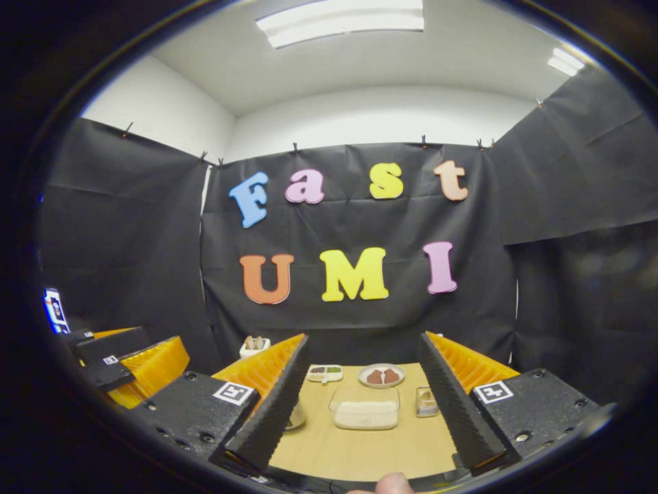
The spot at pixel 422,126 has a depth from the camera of 63 inches.
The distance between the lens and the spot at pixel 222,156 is 78 inches.
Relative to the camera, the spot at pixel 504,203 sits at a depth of 40 inches.
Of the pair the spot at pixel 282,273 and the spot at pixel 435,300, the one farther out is the spot at pixel 282,273.
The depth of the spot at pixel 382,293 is 44 inches.
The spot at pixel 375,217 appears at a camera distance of 47 inches.
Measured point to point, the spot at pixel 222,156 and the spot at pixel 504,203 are 101 inches apart.
